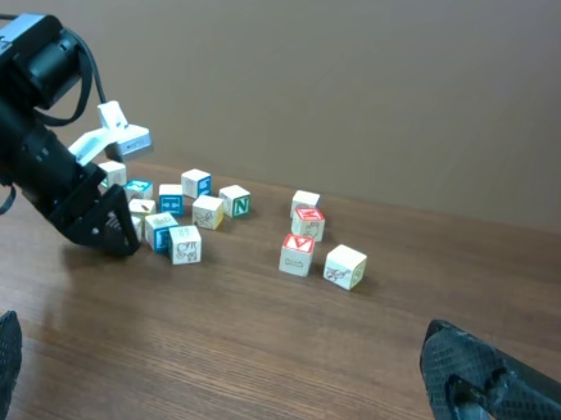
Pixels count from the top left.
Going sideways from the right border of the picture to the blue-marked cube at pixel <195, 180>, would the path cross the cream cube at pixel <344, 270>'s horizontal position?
Yes
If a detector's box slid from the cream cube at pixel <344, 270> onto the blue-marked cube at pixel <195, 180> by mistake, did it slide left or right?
Left
